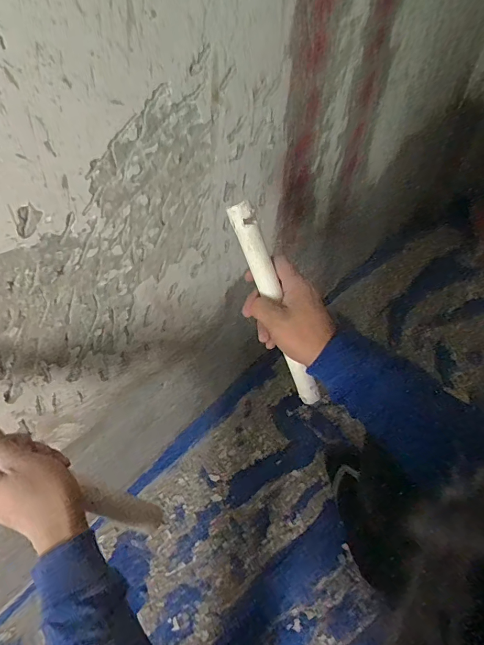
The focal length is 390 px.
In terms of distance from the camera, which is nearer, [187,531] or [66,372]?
[66,372]

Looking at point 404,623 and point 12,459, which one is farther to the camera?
point 404,623

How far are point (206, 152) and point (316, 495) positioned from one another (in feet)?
2.431

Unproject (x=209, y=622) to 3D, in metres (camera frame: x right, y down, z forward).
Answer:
(-0.061, 0.569, 0.745)

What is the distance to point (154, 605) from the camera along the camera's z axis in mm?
757

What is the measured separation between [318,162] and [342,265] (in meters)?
0.369

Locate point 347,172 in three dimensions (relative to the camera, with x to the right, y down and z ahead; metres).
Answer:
(0.216, -0.307, 0.804)

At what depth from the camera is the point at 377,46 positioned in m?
0.616

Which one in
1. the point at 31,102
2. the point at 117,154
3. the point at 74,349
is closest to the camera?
the point at 31,102

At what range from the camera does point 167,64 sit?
0.366 meters

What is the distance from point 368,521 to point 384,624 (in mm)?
170

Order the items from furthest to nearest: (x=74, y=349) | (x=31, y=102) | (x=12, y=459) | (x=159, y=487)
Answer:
1. (x=159, y=487)
2. (x=74, y=349)
3. (x=12, y=459)
4. (x=31, y=102)

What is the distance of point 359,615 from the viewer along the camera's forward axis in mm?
738

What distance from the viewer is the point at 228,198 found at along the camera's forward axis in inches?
21.52

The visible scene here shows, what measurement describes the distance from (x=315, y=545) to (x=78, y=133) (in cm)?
83.8

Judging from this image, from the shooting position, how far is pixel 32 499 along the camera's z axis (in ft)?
1.094

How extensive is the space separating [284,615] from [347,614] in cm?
11.7

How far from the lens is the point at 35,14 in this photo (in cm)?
27.2

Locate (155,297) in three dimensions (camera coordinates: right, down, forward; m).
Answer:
(-0.121, -0.035, 0.548)

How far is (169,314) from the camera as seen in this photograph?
0.598m

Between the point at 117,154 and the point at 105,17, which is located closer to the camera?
the point at 105,17

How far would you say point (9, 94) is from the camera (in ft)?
0.942

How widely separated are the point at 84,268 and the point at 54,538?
262 mm
